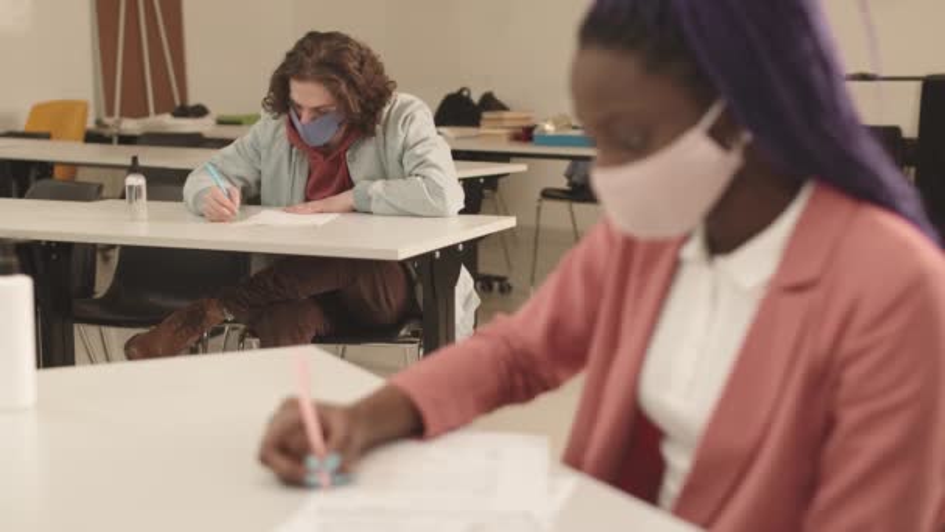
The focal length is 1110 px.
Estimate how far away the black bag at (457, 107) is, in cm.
742.6
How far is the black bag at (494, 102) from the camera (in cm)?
752.7
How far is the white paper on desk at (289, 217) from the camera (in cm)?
305.3
